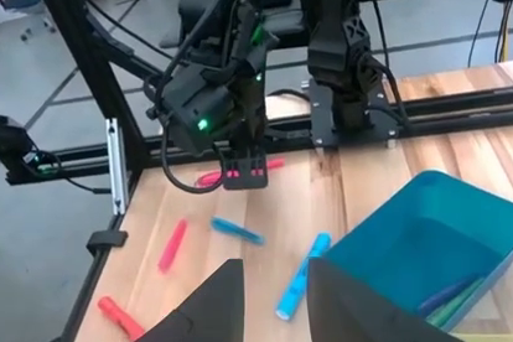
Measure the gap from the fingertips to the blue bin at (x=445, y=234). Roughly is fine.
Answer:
43 centimeters
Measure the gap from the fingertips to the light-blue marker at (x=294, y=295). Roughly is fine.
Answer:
35 centimeters
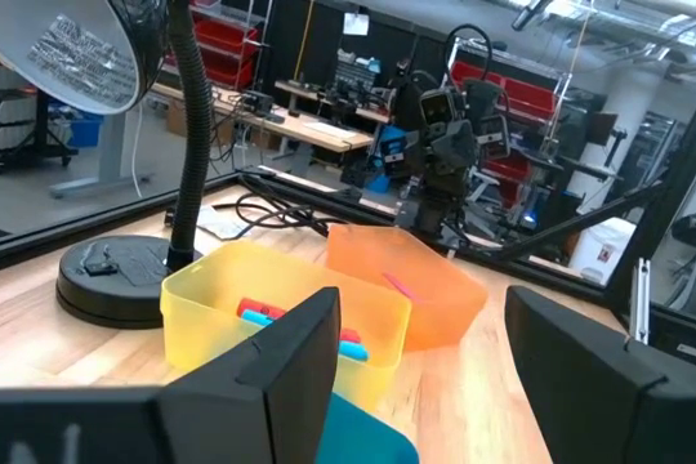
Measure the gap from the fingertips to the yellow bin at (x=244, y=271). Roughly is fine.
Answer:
34 centimeters
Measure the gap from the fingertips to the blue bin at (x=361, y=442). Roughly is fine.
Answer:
19 centimeters
